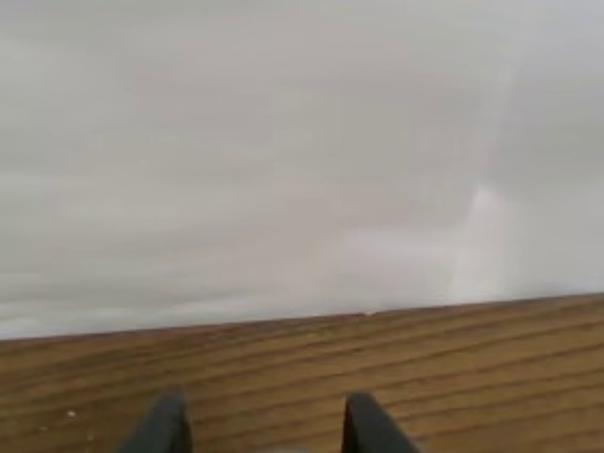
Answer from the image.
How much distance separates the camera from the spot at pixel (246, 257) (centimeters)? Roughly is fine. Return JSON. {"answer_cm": 27}
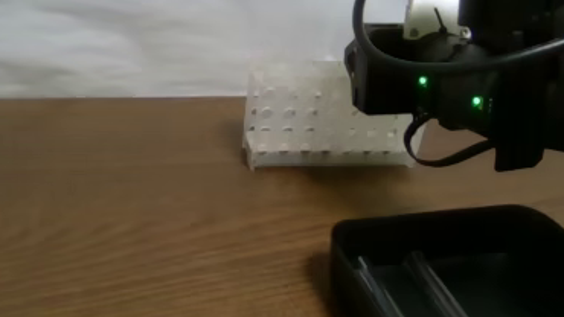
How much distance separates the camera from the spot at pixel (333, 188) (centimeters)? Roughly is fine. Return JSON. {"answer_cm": 49}
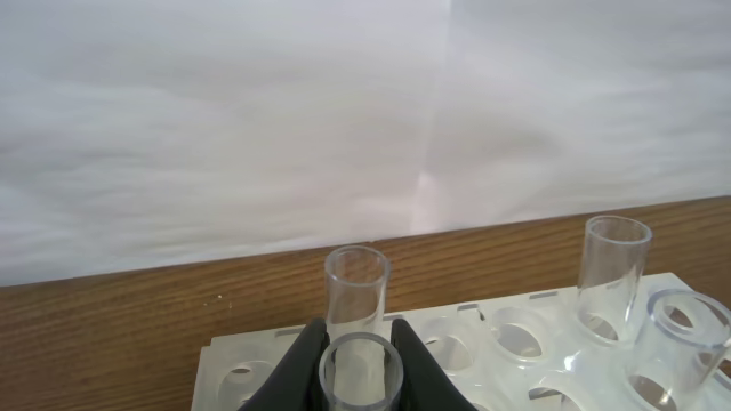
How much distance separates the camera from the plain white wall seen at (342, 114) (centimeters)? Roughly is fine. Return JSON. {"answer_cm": 24}
